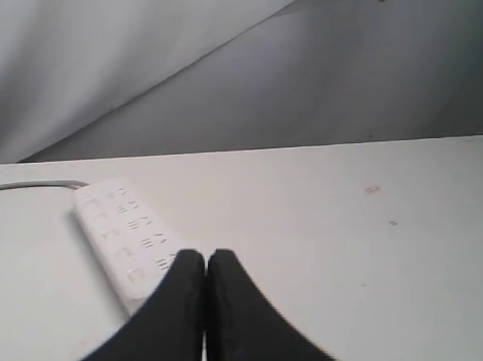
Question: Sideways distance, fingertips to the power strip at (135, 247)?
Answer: Left by 2.3 in

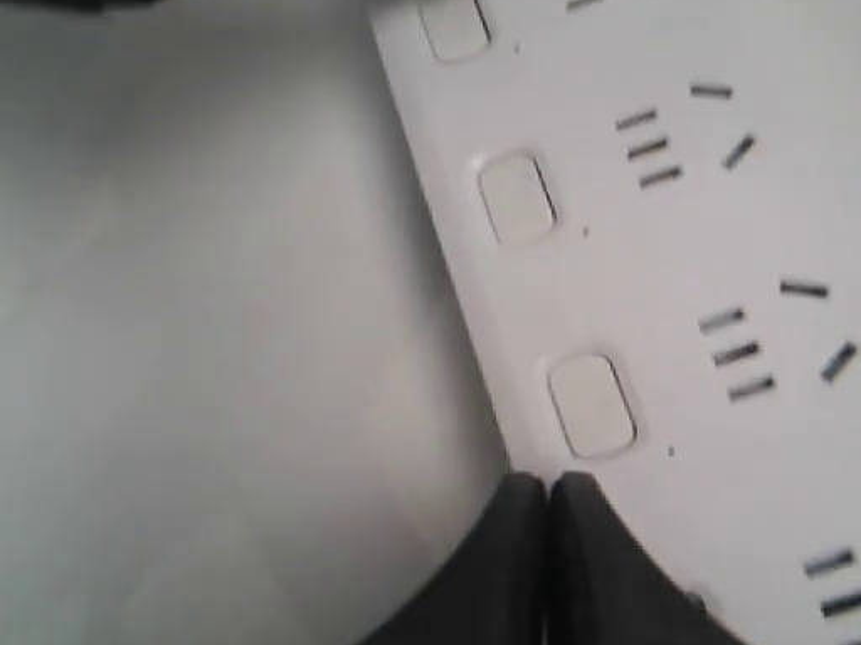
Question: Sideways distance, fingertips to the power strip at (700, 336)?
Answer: Right by 1.0 in

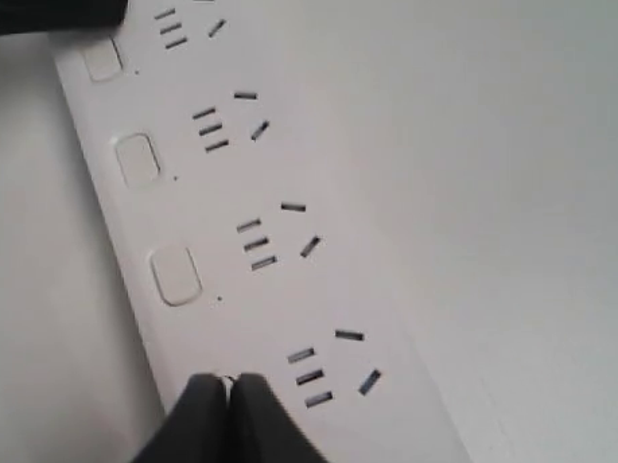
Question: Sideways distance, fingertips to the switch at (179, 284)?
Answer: Left by 0.5 in

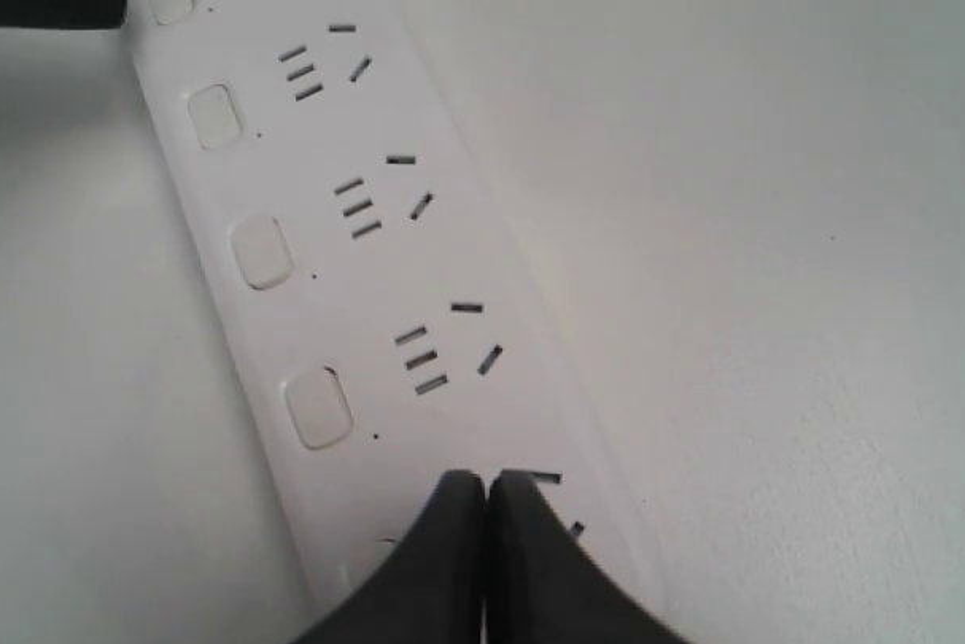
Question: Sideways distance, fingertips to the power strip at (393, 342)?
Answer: Left by 0.8 in

